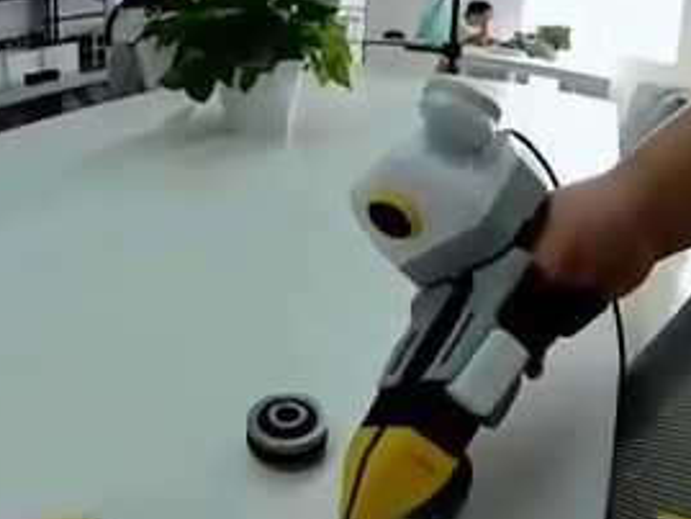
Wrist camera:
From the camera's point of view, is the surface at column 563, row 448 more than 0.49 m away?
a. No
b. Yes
a
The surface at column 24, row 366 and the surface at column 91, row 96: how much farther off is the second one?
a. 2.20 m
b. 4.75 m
a
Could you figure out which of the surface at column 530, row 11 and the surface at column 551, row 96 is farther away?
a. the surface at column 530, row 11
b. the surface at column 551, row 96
a
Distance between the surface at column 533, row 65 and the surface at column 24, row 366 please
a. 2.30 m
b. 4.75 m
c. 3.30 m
c
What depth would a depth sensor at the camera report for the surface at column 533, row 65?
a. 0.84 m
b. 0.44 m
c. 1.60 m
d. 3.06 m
d
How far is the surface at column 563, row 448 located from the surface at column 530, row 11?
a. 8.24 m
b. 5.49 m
b
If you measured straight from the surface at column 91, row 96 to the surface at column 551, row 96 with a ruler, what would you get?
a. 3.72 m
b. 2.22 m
b
